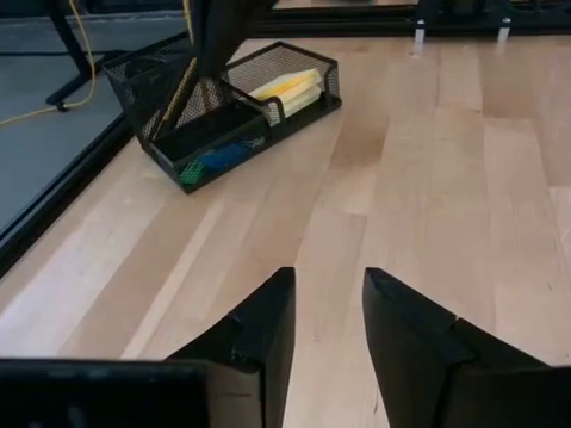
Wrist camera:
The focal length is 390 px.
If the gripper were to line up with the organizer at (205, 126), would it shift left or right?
left
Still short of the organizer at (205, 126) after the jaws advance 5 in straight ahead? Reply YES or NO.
YES.
